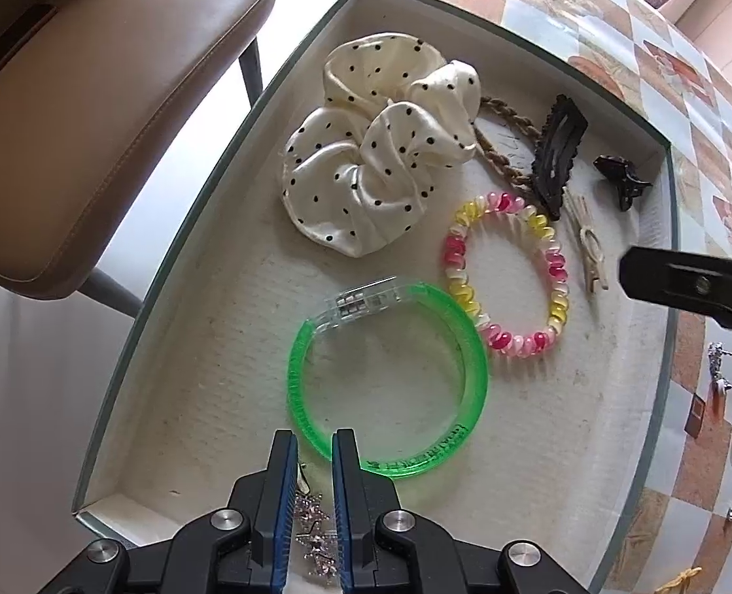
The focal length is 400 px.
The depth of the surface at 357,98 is 150 mm.
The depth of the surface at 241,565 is 63 mm.
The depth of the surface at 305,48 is 157 mm.
